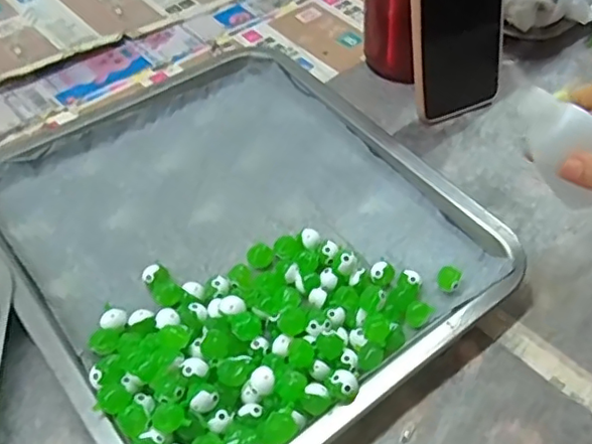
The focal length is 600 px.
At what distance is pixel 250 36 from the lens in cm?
57.0

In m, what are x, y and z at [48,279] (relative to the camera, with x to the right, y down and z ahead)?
(-0.152, 0.037, 0.400)

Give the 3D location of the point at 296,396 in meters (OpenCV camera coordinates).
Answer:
(0.001, 0.091, 0.306)

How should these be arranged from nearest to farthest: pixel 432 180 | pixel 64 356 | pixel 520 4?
pixel 64 356 < pixel 432 180 < pixel 520 4

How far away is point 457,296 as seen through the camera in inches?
14.10

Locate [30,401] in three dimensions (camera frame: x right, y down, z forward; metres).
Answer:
(-0.142, 0.099, 0.344)

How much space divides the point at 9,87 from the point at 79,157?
0.113m

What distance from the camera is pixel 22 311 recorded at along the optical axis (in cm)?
36.4

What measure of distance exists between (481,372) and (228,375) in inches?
5.65

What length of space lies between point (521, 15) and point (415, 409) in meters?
0.361

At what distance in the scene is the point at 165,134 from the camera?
1.565ft

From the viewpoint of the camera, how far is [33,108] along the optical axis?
0.515m

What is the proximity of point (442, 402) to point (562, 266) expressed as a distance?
0.428 feet

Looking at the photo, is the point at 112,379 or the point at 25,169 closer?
the point at 112,379

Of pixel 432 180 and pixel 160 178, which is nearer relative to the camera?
pixel 432 180

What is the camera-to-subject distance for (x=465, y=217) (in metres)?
0.382

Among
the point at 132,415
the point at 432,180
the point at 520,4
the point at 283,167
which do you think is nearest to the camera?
the point at 132,415

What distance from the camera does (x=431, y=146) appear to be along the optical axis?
1.512 ft

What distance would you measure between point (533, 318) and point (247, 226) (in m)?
0.199

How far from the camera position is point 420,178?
1.338ft

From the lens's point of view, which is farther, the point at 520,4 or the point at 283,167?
the point at 520,4

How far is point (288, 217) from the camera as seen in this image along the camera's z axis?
16.47 inches

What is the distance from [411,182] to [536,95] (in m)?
0.121
